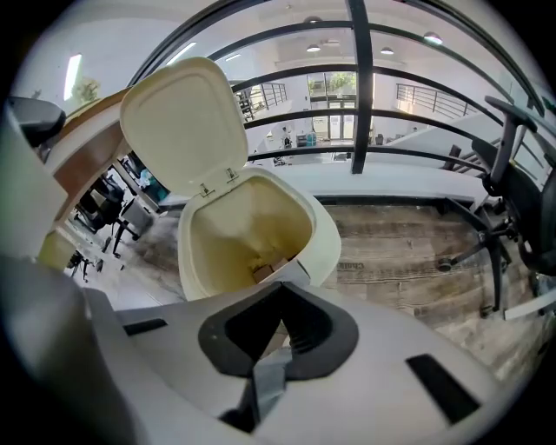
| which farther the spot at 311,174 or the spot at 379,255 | the spot at 311,174 |
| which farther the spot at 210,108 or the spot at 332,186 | the spot at 332,186 |
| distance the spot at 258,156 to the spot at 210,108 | 521 millimeters |
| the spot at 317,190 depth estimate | 634 millimeters |
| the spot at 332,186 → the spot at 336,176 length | 82 millimeters |
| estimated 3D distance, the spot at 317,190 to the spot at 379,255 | 404 millimeters |
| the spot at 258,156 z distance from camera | 665 millimeters |
